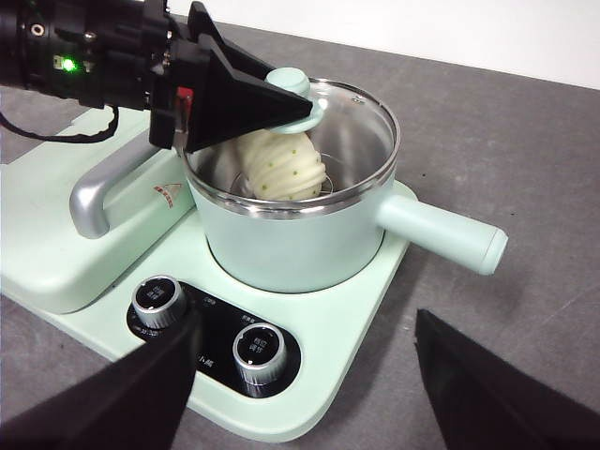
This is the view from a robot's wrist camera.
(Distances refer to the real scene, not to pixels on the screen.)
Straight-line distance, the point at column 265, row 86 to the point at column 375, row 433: 25 cm.
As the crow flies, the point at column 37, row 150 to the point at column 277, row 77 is 26 cm.
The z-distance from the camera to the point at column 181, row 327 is 11 cm.
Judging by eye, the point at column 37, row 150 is 40 cm from the camera.
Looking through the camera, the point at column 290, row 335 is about 29 cm away.
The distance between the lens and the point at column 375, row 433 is 30 cm.
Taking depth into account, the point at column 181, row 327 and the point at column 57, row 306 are 24 cm apart.
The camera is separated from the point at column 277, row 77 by 28 cm.
